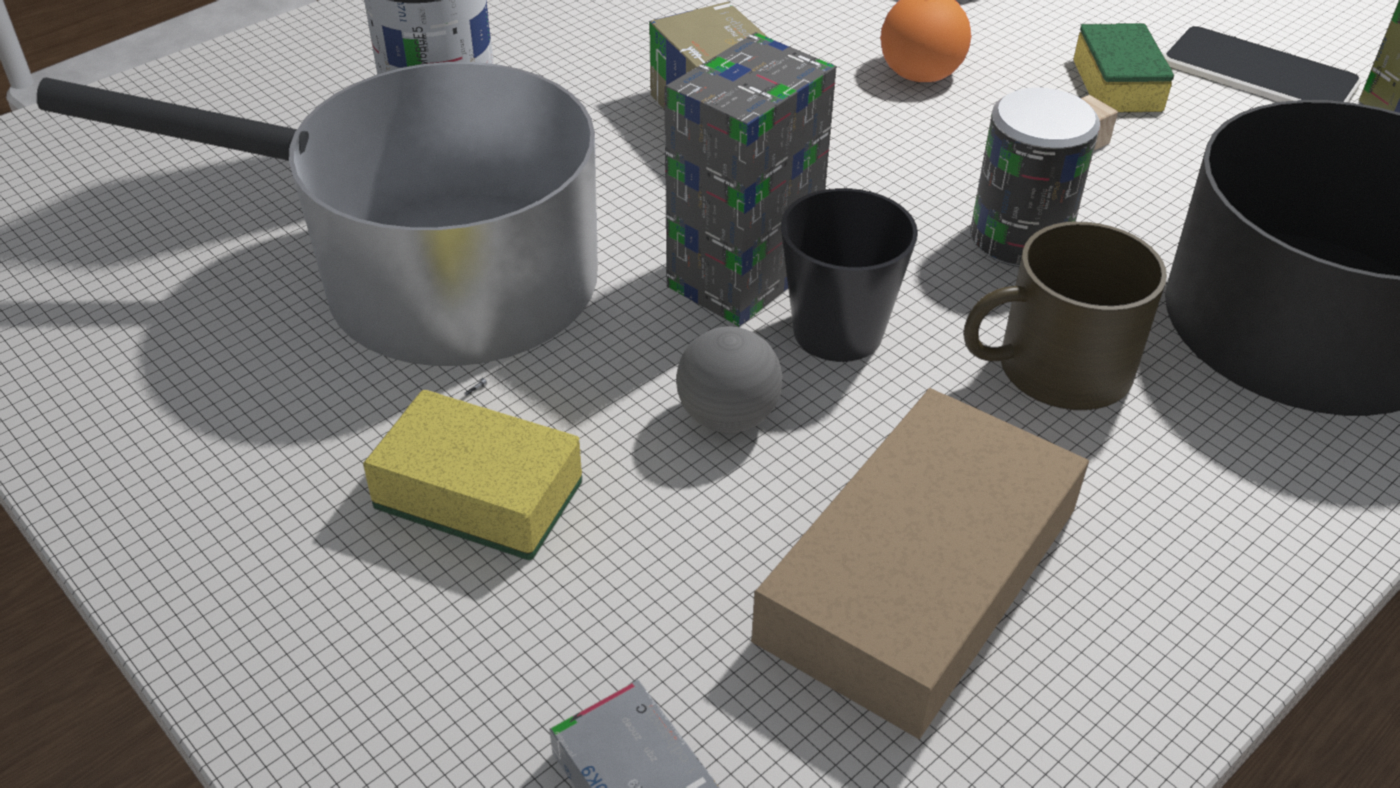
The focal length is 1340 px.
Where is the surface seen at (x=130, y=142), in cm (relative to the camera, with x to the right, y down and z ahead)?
(-46.2, -20.4, 108.6)

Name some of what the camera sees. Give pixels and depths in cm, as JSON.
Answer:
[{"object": "box", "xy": [918, 559], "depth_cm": 72.2}, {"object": "sponge", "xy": [1123, 66], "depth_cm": 111.7}]

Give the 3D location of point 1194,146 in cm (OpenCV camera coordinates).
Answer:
(40.5, -20.3, 109.6)

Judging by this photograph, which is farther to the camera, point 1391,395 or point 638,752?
point 1391,395

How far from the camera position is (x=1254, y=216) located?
993mm

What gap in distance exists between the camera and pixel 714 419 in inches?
32.29

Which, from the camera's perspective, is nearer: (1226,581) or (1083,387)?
(1226,581)

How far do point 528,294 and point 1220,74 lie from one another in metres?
0.667

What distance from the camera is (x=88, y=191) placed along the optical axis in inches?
40.80

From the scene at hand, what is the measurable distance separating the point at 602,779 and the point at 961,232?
0.533 metres

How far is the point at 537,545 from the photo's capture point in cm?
77.8

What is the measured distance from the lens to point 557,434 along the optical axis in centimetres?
79.6

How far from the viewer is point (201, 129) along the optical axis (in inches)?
34.79

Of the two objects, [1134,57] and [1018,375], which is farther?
[1134,57]

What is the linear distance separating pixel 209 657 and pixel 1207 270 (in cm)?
65.6

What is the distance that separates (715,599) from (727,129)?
28.9 centimetres

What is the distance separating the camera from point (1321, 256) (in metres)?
0.985

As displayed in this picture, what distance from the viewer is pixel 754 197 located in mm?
861
